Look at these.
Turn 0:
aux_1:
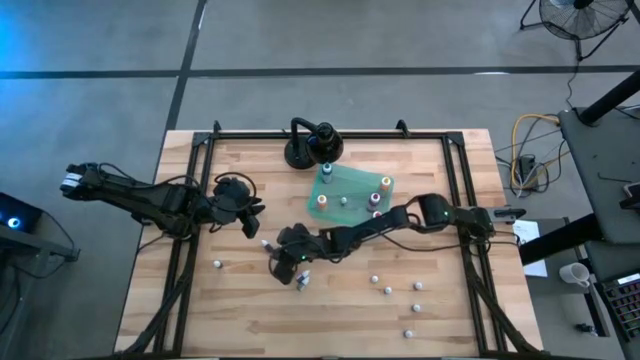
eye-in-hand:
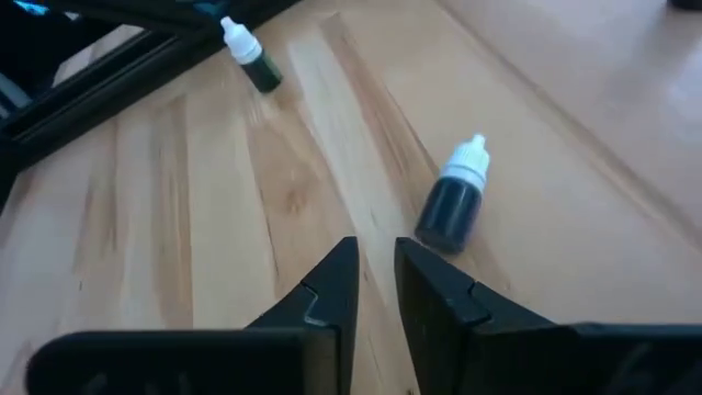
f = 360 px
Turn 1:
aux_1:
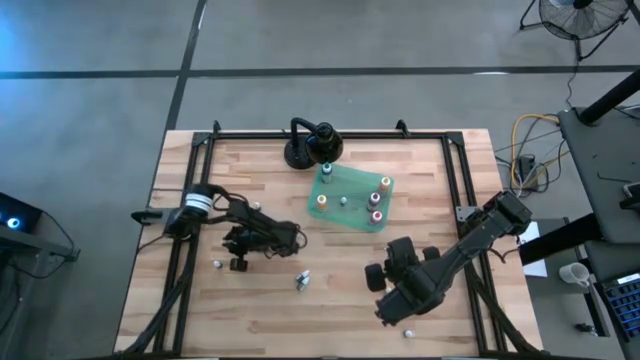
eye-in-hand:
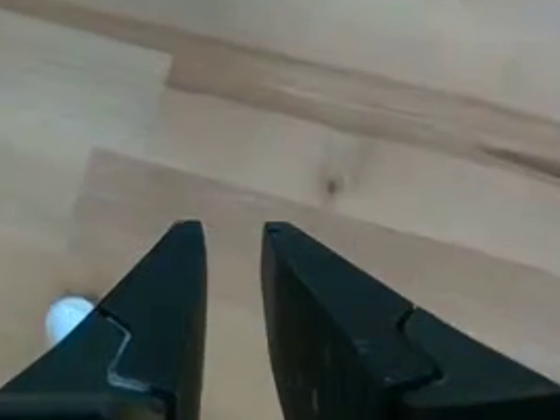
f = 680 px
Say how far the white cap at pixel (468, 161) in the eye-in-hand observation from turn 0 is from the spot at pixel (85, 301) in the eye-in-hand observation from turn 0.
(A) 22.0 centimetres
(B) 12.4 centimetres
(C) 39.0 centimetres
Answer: A
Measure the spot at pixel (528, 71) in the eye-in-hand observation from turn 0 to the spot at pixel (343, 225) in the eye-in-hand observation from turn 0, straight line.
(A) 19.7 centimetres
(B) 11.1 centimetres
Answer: B
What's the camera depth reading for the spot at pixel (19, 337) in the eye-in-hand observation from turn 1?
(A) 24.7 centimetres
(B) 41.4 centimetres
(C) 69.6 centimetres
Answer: A
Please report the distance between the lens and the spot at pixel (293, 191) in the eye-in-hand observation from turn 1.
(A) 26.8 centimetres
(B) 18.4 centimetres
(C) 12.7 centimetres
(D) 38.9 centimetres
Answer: A
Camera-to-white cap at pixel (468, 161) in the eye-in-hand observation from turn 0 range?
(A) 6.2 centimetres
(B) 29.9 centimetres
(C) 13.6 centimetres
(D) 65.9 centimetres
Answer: C
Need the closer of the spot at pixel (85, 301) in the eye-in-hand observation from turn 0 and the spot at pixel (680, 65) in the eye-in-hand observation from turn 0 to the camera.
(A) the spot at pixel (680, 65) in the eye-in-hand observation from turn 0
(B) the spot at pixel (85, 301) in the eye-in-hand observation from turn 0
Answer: A
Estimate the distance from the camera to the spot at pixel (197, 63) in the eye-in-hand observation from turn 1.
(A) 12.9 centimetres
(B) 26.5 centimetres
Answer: B
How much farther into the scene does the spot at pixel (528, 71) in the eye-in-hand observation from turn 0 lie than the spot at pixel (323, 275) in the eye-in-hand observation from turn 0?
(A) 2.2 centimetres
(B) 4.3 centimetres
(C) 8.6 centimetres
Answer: C
